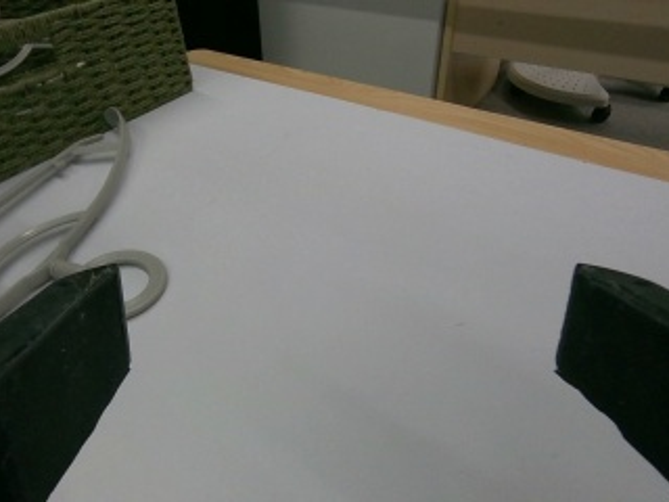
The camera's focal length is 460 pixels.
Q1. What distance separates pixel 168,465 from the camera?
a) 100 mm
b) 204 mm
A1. b)

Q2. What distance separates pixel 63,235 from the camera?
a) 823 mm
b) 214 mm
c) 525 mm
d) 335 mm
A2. d)

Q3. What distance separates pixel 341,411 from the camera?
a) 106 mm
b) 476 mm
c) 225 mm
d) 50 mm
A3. c)

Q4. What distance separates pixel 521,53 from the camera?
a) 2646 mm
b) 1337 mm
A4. b)

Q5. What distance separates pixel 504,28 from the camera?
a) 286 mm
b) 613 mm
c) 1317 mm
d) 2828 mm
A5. c)

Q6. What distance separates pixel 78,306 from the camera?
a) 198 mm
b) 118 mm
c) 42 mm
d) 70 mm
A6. d)

